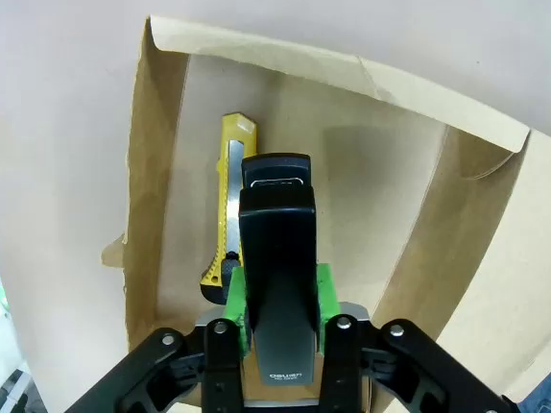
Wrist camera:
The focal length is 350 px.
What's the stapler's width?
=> 2.5 centimeters or so.
